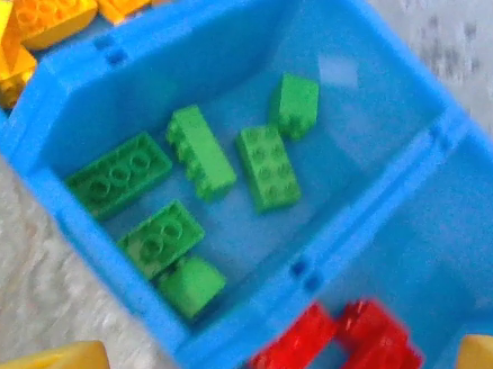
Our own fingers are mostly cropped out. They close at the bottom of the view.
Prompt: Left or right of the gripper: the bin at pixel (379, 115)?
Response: right

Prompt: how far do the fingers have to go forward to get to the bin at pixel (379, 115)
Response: 0.262m

